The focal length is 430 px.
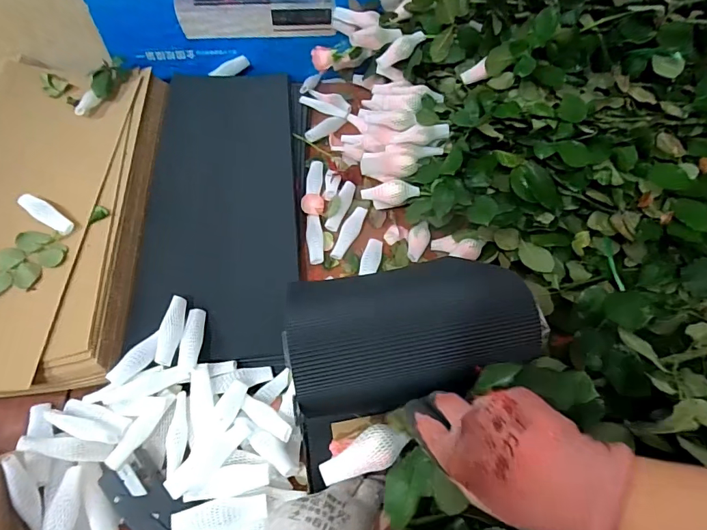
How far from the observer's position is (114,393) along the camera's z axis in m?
0.483

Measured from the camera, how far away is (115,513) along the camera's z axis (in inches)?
16.90

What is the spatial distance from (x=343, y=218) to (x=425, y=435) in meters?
0.412

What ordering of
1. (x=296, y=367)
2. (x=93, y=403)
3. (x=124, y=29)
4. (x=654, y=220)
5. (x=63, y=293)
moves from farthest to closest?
(x=124, y=29), (x=654, y=220), (x=63, y=293), (x=93, y=403), (x=296, y=367)

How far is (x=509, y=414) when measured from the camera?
27.3 centimetres

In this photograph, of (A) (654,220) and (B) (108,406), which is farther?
(A) (654,220)

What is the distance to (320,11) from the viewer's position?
2.567 feet

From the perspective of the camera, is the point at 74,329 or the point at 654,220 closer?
the point at 74,329

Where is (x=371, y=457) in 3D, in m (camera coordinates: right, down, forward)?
(0.015, 0.159, 0.355)

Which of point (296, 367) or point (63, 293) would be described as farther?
point (63, 293)

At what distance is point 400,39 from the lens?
0.697 meters

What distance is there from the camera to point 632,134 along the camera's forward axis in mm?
631

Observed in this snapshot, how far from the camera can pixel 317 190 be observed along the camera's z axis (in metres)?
0.690

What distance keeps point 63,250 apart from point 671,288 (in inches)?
32.73

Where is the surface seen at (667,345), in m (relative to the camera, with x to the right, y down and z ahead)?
(0.336, 0.087, 0.461)

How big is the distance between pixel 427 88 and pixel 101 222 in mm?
520

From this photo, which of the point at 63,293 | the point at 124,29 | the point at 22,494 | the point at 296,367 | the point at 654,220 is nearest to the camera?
the point at 296,367

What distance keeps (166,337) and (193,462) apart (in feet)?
0.473

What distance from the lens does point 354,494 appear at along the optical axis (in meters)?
0.350

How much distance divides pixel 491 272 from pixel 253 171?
1.372 ft

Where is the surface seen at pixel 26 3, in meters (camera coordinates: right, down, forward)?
(-0.552, -0.442, 0.727)

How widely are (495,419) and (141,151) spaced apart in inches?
25.26

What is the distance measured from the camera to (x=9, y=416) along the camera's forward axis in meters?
0.487
